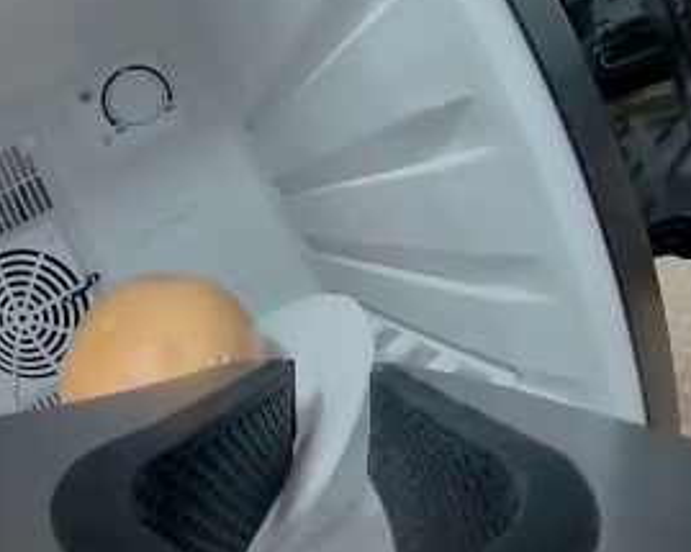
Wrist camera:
The depth gap between pixel column 183, row 286 and the farther pixel column 39, row 124 is 0.065 metres.
The depth gap between pixel column 592, row 157 and the farther pixel column 34, row 370 is 0.134 metres.
The depth gap between the orange food @ column 152, row 332 and the farther pixel column 445, row 355 is 0.033 metres.
The depth gap between pixel column 435, row 270 and the farther pixel column 50, row 60 is 0.031 metres.
As the crow flies, the orange food @ column 152, row 332 to pixel column 50, row 60 is 0.183 metres.
The vector from pixel column 592, row 157 to pixel column 435, row 270 has a length of 0.068 metres.
